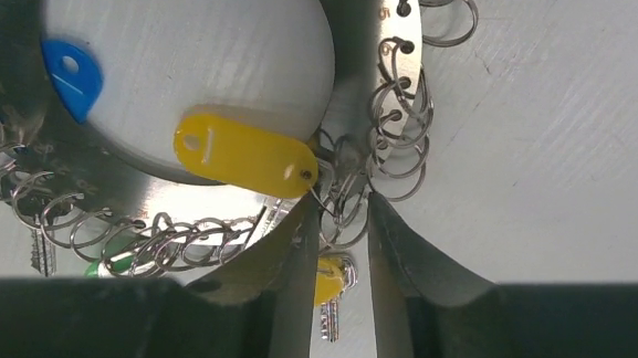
<question>Suppose the image is mirrored across its horizontal midline. Is the blue tag at (x=73, y=70) then right or left of centre? Format: JSON</question>
<answer>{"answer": "left"}</answer>
<question>Should I tell a person facing the camera to turn to their left from the yellow-tagged key at (x=226, y=150) to find the yellow key at (x=328, y=277)? Format: JSON</question>
<answer>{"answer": "yes"}</answer>
<question>In image coordinates where y increases downward, which object has the smaller y value: the yellow key at (x=328, y=277) or the blue tag at (x=73, y=70)? Format: JSON</question>
<answer>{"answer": "the blue tag"}</answer>
<question>Suppose the blue tag at (x=73, y=70) is slid to the right in the camera's view while the gripper stays still. Relative to the gripper, is the blue tag at (x=73, y=70) moving away from it or toward it? Format: JSON</question>
<answer>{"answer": "toward it"}</answer>
